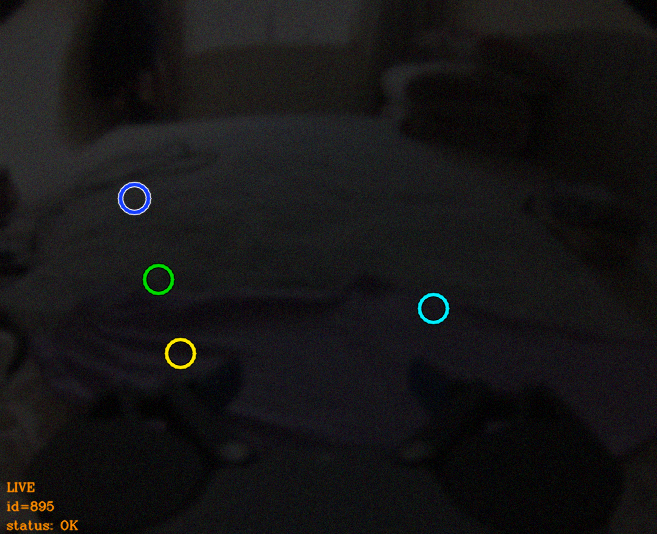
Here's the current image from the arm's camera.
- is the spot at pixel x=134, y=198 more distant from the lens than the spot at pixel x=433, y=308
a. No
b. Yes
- b
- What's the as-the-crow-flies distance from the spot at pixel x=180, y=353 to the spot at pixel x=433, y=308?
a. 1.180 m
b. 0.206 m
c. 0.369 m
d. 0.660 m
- b
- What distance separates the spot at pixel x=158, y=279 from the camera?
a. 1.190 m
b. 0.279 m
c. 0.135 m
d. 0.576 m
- b
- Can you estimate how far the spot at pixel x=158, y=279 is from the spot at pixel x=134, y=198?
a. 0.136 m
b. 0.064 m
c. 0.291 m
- c
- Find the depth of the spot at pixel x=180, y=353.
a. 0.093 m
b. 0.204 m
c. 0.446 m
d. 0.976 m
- b
